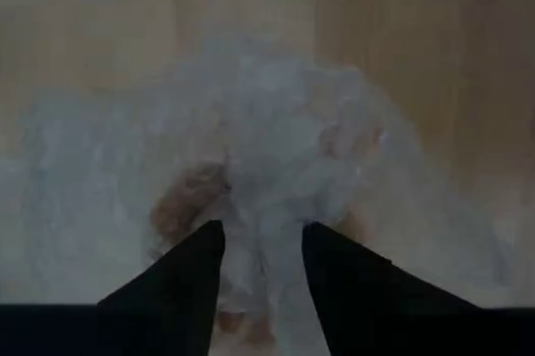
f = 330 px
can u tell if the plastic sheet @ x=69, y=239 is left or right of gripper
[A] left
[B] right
[A] left
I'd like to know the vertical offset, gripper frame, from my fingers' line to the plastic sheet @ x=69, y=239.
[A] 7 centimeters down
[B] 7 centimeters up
[A] 7 centimeters down
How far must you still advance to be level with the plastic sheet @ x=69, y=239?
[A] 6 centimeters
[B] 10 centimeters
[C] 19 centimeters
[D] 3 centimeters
[B] 10 centimeters
